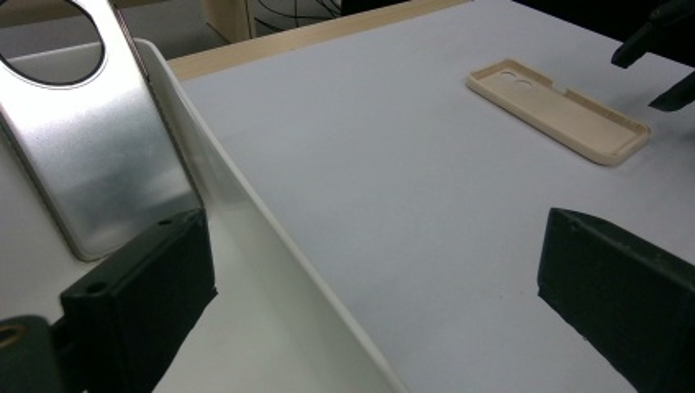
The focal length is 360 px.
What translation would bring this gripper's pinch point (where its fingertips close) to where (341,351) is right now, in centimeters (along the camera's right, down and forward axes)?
(-1.1, 4.8, 1.5)

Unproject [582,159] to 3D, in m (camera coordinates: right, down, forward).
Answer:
(0.211, -0.034, 0.316)

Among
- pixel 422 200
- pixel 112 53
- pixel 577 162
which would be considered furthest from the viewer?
pixel 577 162

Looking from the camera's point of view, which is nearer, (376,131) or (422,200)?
(422,200)

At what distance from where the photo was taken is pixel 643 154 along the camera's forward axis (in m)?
0.325

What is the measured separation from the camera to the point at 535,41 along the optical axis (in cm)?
47.8

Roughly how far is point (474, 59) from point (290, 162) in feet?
0.933

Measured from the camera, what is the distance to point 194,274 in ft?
0.277

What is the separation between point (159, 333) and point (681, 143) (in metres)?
0.453

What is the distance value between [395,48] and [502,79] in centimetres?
13.3

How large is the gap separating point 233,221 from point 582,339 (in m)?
0.212

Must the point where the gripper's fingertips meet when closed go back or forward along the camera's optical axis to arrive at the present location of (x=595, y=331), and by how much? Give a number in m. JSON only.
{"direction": "back", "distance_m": 0.040}

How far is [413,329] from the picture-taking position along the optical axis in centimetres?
20.2

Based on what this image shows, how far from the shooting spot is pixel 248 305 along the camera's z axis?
8.17 inches

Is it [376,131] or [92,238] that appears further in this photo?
[376,131]

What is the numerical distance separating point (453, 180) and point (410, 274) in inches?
3.87

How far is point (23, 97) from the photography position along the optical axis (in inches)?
7.79

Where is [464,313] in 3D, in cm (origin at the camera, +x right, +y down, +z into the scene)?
(7.0, 6.9, 21.0)

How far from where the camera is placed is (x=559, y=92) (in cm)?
38.9

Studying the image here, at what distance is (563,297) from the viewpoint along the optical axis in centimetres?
8.2

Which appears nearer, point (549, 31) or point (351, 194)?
point (351, 194)

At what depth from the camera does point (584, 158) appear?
317 mm

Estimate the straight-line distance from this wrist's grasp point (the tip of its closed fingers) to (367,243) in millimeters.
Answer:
130

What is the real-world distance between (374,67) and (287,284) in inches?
12.50

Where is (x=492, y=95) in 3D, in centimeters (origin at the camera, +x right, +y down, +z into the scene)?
(15.3, -10.7, 37.2)

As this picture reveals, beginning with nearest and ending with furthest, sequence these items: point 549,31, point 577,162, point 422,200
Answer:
1. point 422,200
2. point 577,162
3. point 549,31

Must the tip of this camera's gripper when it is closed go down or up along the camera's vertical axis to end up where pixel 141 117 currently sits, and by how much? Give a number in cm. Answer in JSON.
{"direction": "up", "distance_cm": 5.8}
